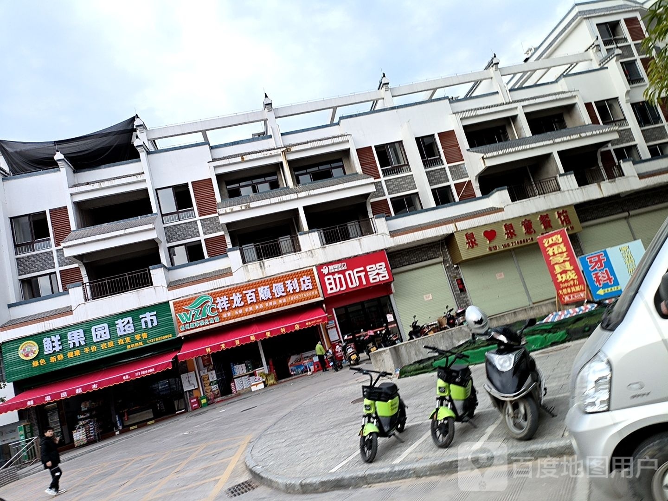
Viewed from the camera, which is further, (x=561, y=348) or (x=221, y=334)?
(x=221, y=334)

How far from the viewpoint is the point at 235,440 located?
9391 mm

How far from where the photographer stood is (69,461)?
45.0 ft

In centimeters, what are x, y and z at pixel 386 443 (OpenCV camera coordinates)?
(70, 260, 589)

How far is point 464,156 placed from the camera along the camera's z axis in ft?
76.2

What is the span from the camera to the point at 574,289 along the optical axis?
12.0 metres

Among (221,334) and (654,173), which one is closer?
(221,334)

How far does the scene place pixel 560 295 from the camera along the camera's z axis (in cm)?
1255

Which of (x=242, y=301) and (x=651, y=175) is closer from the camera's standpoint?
(x=242, y=301)

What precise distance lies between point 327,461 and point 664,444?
408 centimetres

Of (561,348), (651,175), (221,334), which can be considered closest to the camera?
(561,348)

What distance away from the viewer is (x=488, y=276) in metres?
21.0

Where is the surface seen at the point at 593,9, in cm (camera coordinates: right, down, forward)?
(1591, -1478, 2691)

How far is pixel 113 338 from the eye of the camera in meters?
17.5

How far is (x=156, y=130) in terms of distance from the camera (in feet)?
73.2

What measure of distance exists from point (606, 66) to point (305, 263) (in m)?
21.8

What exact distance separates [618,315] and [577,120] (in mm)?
26240

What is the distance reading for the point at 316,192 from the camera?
20.4 meters

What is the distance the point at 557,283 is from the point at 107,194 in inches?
745

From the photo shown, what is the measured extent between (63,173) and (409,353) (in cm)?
1780

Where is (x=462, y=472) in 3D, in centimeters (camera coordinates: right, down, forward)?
(129, 224, 443)

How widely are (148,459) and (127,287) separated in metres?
11.7

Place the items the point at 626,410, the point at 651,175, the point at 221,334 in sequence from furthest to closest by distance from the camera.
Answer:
the point at 651,175 → the point at 221,334 → the point at 626,410
